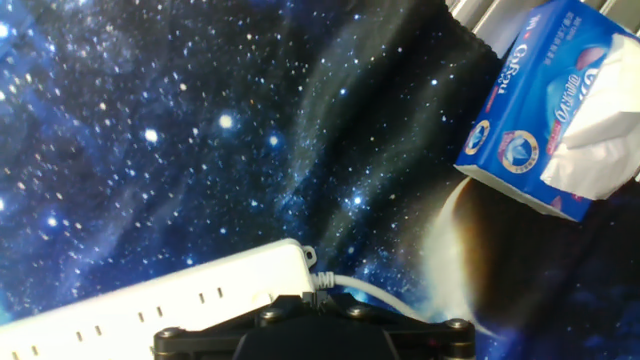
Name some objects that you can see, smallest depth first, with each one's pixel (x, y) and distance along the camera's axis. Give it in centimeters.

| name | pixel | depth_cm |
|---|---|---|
| white power strip | [122, 324] | 29.7 |
| blue tissue pack | [552, 65] | 31.4 |

